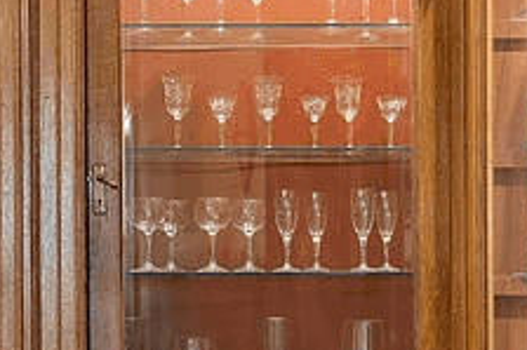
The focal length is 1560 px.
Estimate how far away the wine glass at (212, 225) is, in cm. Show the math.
Endpoints: (213, 196), (213, 271)
Real span ≈ 18.4 cm
Span in the image = 271 - 196 = 75 px
Distance from the camera = focal length · real span / span in the image = 1560 · 18.4 / 75 = 382.7 cm
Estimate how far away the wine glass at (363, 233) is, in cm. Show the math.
Endpoints: (364, 187), (359, 270)
Real span ≈ 20.3 cm
Span in the image = √((364 - 359)² + (270 - 187)²) = 83 px
Distance from the camera = focal length · real span / span in the image = 1560 · 20.3 / 83 = 381.5 cm
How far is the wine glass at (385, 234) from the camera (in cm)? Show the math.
Endpoints: (387, 190), (387, 269)
Real span ≈ 19.2 cm
Span in the image = 269 - 190 = 79 px
Distance from the camera = focal length · real span / span in the image = 1560 · 19.2 / 79 = 379.1 cm
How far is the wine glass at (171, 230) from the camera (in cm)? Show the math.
Endpoints: (179, 199), (167, 270)
Real span ≈ 17.5 cm
Span in the image = √((179 - 167)² + (270 - 199)²) = 72 px
Distance from the camera = focal length · real span / span in the image = 1560 · 17.5 / 72 = 379.2 cm
